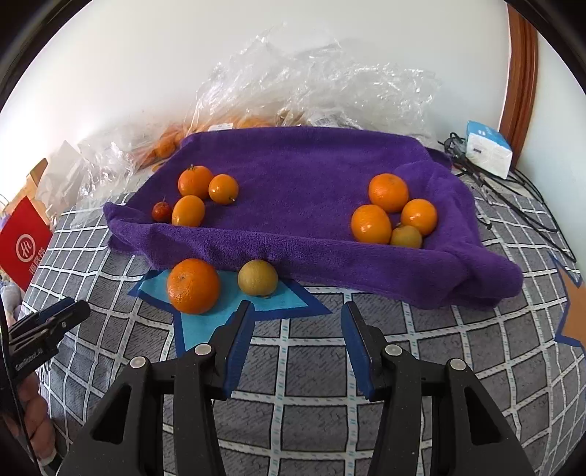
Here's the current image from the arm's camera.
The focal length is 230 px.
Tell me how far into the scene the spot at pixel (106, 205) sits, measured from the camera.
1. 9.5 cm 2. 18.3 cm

2

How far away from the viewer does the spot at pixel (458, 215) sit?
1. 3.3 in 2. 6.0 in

2

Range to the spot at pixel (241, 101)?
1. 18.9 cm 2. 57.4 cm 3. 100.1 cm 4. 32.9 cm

4

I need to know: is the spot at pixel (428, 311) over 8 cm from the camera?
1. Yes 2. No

1

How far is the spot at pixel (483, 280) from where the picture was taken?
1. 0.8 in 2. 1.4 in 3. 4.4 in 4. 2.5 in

3

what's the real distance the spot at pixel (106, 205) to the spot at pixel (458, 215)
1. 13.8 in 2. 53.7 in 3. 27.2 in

1

